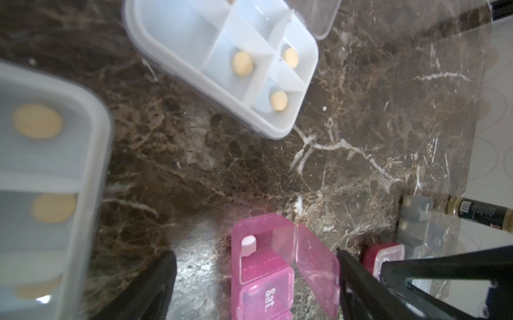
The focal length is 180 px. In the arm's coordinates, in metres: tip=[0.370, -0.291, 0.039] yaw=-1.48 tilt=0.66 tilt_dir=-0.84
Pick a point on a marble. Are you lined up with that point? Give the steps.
Marble: at (378, 141)
Going straight down, the gripper lands at: (240, 247)
Offset right in the picture ≈ 0.172 m
Offset up in the picture ≈ 0.059 m
Picture right, in the arm's axes = (cos(yaw), sin(yaw)) = (cos(-1.48), sin(-1.48)) = (0.091, -0.996)
Picture up, in the arm's axes = (-sin(yaw), cos(yaw)) = (0.996, 0.091)
Move = offset right × picture right + offset up × picture up = 0.172 × (0.091, -0.996) + 0.059 × (0.996, 0.091) = (0.074, -0.166) m
Target = tip + move = (0.370, -0.291) + (0.074, -0.166) = (0.444, -0.457) m
Length of the move = √(0.074² + (-0.166)²) = 0.182 m
Lined up (within 0.02 m)? 0.182 ≥ 0.02, so no
